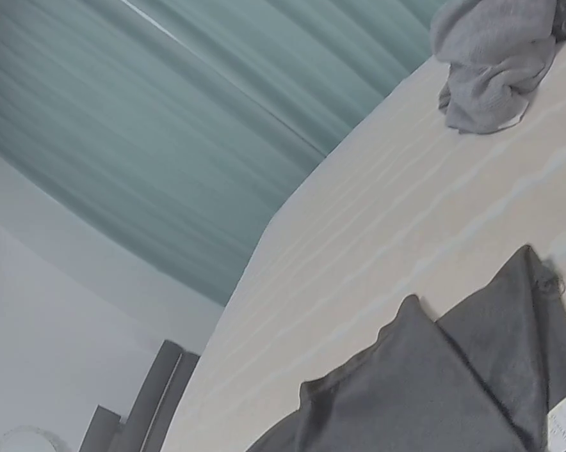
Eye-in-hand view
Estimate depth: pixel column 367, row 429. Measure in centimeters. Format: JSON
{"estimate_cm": 19}
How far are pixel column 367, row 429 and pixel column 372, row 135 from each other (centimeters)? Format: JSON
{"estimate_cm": 80}
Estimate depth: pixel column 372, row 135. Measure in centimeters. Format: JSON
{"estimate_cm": 88}
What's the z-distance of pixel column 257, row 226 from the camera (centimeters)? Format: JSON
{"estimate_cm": 223}
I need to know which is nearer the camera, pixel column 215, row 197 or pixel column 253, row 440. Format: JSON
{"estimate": "pixel column 253, row 440"}
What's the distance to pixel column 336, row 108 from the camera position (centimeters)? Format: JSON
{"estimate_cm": 162}
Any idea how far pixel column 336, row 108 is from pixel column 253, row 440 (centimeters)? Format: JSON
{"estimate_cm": 154}
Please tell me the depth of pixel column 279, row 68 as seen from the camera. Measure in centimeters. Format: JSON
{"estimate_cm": 162}
